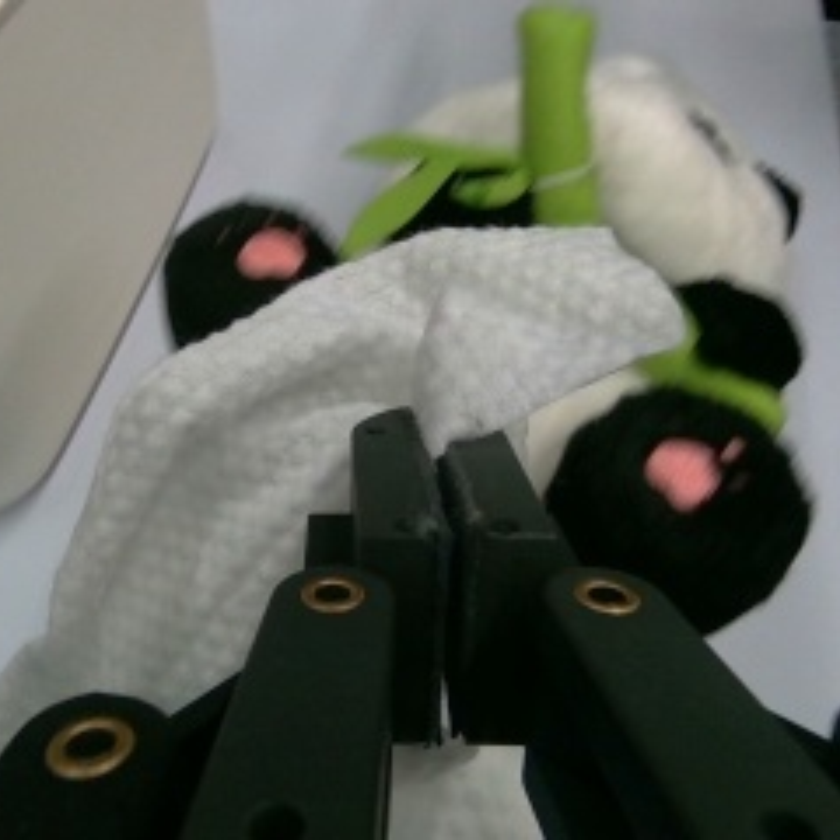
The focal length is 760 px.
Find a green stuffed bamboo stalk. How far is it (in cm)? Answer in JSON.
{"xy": [568, 148], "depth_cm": 18.5}
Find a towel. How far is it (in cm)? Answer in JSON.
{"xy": [460, 327], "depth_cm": 11.4}
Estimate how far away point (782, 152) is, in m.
0.38
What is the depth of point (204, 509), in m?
0.12
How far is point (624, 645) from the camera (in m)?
0.06
